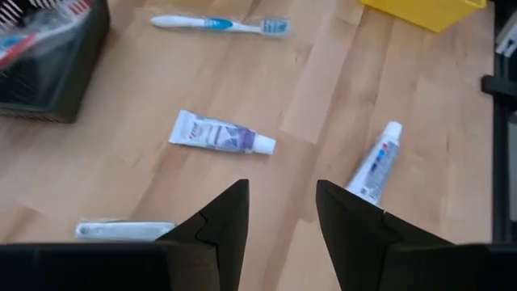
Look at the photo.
Operator: how far left or right do the fingers have to go to be in line with the white-blue mini toothpaste tube seen at x=199, y=132
I need it in mm. Return JSON. Use signs: + is right.
Robot: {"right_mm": -68}
Operator: Identify whether the black basket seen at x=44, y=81 is left or right of the gripper in the image. Return JSON.
Robot: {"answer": "left"}
Operator: How far ahead of the fingertips is the black basket, measured along the gripper's pointing direction (mm)? Return JSON.
Robot: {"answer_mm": 164}
Operator: Would the gripper still be short of the blue-white toothbrush seen at x=273, y=27 after advancing 450 mm in the direction it points? Return JSON.
Robot: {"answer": false}
Operator: Determine if the end effector, advanced 200 mm along its pointing direction, would still be short of the white-blue mini toothpaste tube seen at x=199, y=132. Return JSON.
Robot: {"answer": false}
